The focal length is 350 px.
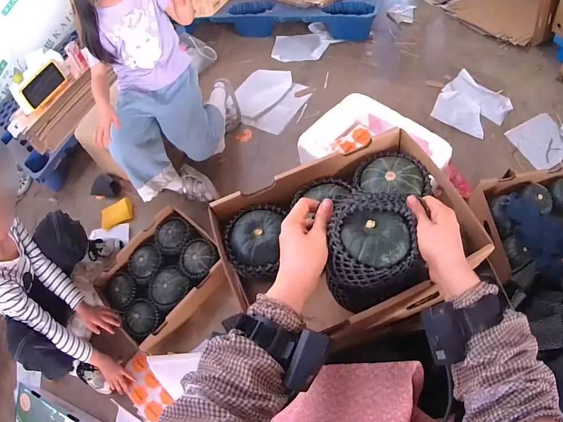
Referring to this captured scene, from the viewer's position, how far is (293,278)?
370mm

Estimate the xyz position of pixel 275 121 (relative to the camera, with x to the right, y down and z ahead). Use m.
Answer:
(-0.024, -0.309, 1.175)

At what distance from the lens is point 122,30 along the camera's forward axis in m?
0.790

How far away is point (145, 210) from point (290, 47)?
3.045 ft

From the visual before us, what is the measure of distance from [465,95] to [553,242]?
71.8cm

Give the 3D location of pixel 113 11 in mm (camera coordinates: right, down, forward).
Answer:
(-480, -512, 747)

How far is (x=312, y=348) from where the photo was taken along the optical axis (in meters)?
0.338

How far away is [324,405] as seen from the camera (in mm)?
404

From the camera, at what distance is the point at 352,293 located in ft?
1.442

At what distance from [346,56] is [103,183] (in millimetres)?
1099

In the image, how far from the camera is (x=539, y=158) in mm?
924

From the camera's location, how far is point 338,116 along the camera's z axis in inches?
39.71

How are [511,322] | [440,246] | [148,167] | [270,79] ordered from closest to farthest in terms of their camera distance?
[511,322], [440,246], [148,167], [270,79]

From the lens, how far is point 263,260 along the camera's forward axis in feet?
1.647

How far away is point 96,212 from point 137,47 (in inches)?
24.44

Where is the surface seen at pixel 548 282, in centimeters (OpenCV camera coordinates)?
(56.7, 17.9, 57.8)

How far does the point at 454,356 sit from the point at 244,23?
1.480 metres

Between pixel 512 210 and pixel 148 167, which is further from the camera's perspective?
pixel 148 167

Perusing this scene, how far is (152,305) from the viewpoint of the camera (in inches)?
33.53

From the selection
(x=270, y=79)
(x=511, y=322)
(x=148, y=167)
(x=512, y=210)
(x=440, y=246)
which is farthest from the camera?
(x=270, y=79)

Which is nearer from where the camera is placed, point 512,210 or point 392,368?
point 392,368

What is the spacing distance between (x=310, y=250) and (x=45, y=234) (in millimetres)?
732
